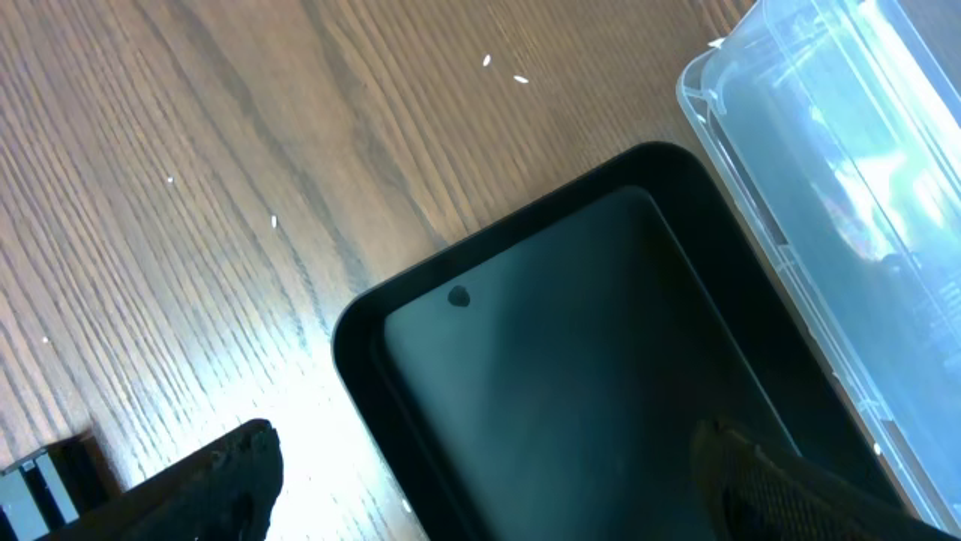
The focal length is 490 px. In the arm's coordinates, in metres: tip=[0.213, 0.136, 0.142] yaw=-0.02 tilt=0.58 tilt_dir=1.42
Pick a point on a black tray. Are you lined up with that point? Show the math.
Black tray: at (592, 329)
Going straight down, the gripper lands at: (455, 373)
Offset right in the image ≈ 0.071 m
Offset up in the image ≈ 0.022 m
Image right, in the arm's axes = (cos(yaw), sin(yaw)) = (cos(-0.02), sin(-0.02)) = (1.000, -0.020)
Image up, in the arm's axes = (-sin(yaw), cos(yaw)) = (0.020, 1.000)
Move = offset right * image right + offset up * image up = 0.071 * (1.000, -0.020) + 0.022 * (0.020, 1.000) = (0.071, 0.021) m
New position = tip + move = (0.213, 0.136) + (0.071, 0.021) = (0.284, 0.157) m
Distance to move = sqrt(0.071^2 + 0.021^2) = 0.074 m
Lined up (within 0.02 m)? 0.074 >= 0.02, so no
